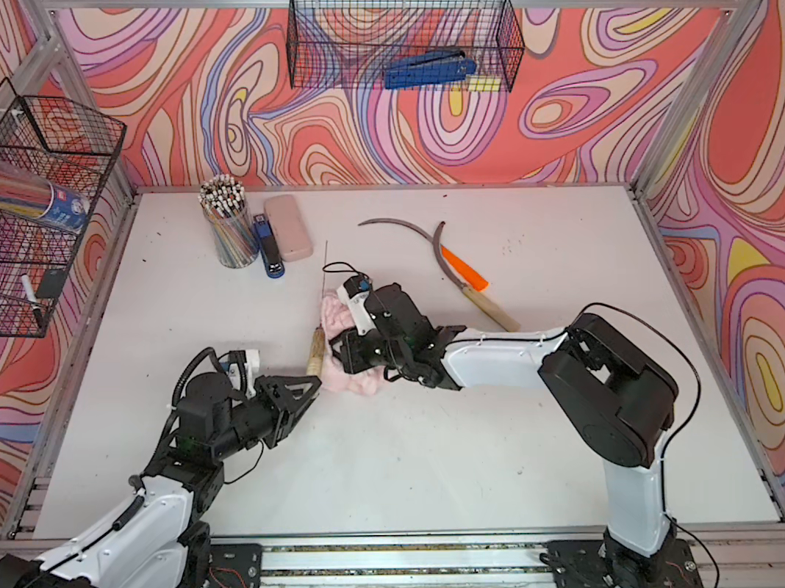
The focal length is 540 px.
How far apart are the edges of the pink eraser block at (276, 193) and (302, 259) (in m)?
0.184
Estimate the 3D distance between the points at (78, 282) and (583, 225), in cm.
105.4
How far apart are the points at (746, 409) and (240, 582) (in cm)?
88.3
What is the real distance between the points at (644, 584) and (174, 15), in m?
1.103
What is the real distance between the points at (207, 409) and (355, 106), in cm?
69.6
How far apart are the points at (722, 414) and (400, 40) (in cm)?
85.8
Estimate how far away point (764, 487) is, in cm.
82.5
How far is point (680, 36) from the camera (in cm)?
98.8
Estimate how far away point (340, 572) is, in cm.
76.2
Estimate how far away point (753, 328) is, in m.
0.919
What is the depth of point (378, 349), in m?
0.805
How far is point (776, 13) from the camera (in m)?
0.864
